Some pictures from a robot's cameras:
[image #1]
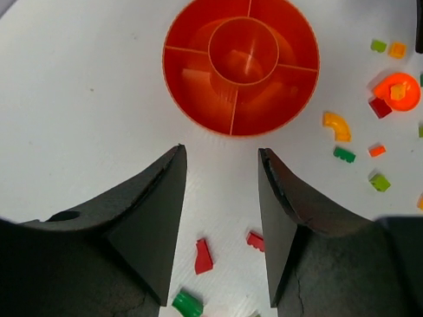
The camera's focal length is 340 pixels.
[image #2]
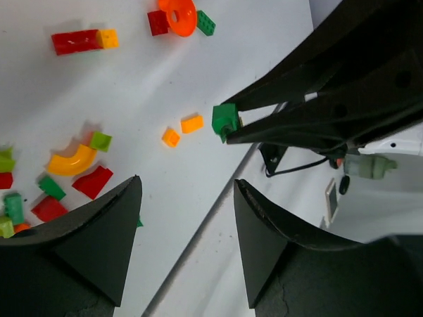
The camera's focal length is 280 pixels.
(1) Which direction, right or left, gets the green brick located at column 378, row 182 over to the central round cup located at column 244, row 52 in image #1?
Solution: Left
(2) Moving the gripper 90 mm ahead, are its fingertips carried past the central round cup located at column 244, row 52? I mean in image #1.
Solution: No
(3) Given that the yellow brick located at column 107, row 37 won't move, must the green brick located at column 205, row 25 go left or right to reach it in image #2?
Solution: Left
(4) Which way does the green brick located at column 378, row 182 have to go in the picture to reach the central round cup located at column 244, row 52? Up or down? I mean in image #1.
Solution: Up
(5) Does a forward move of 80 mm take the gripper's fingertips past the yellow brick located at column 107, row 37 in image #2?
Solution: No
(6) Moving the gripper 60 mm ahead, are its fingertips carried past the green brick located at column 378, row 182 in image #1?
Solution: No
